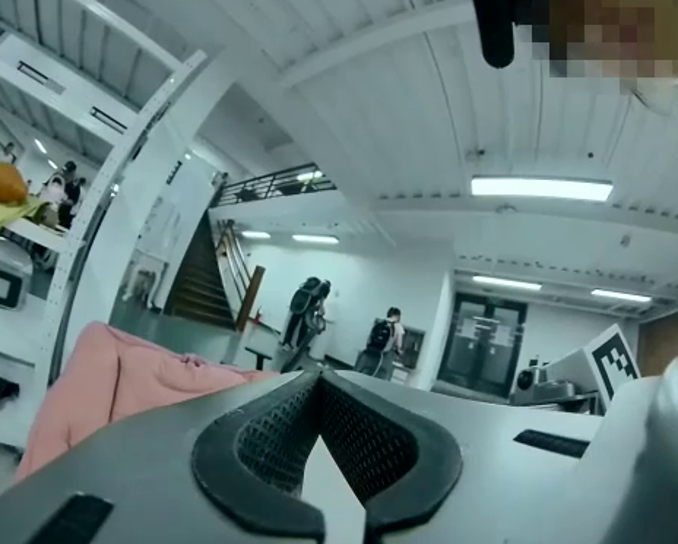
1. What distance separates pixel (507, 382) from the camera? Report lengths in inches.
Approximately 157.2 in.
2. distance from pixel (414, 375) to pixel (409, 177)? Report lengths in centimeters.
Approximately 271.6 cm.
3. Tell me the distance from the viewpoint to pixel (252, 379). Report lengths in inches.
Approximately 25.3 in.
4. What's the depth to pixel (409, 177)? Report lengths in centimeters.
Approximately 242.9 cm.
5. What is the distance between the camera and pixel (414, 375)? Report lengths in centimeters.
Approximately 309.0 cm.
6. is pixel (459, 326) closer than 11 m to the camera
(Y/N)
Y.
